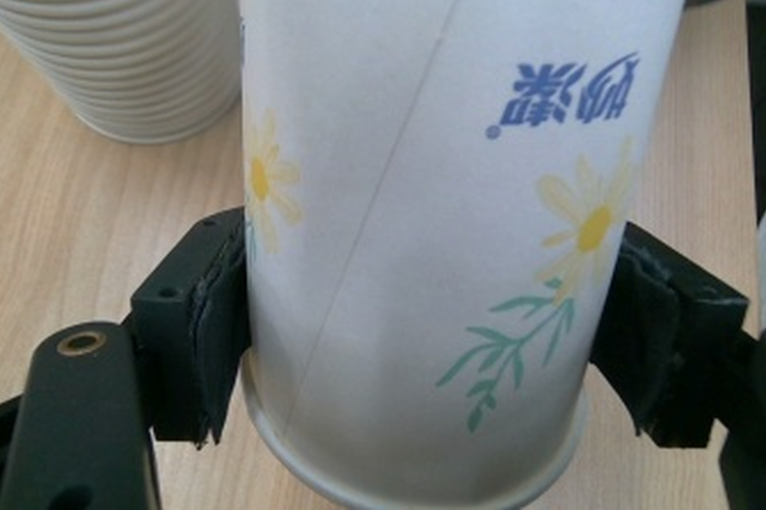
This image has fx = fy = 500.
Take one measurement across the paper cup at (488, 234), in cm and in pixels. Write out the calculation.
Real size ≈ 5.3 cm
Edge pixels: (248, 234), (620, 234)
Apparent size = 620 − 248 = 372 px
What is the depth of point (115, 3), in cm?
12.4
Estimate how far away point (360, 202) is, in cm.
6.1
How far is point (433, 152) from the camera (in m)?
0.06
